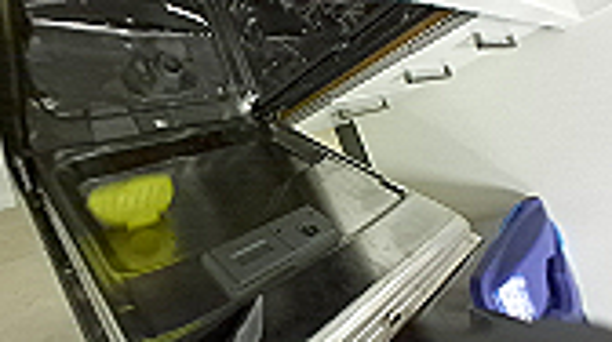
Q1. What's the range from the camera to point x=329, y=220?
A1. 53.3 cm

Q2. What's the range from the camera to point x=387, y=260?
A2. 48.3 cm

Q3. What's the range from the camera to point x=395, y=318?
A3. 43.8 cm

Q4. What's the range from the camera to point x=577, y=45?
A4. 83.5 cm

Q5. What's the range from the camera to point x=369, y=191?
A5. 65.4 cm

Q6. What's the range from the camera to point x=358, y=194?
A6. 64.5 cm

